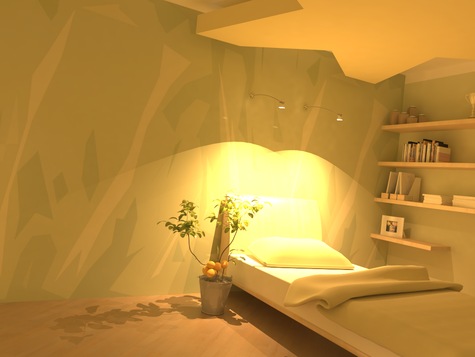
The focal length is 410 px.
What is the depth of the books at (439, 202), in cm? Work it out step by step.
Edges: (423, 200), (452, 203)
True size ≈ 28.2 cm
Size in the image = √((452 - 423)² + (203 - 200)²) = 29 px
Depth = focal length · true size / size in the image = 410 · 28.2 / 29 = 398.7 cm
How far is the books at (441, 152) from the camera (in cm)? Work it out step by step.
Edges: (438, 141), (438, 162)
True size ≈ 20.7 cm
Size in the image = 162 - 141 = 21 px
Depth = focal length · true size / size in the image = 410 · 20.7 / 21 = 404.1 cm
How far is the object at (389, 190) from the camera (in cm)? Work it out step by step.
Edges: (390, 180), (390, 199)
True size ≈ 21.2 cm
Size in the image = 199 - 180 = 19 px
Depth = focal length · true size / size in the image = 410 · 21.2 / 19 = 457.5 cm
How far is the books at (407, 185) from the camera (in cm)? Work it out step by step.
Edges: (408, 173), (404, 195)
True size ≈ 24.0 cm
Size in the image = √((408 - 404)² + (195 - 173)²) = 22 px
Depth = focal length · true size / size in the image = 410 · 24.0 / 22 = 447.3 cm
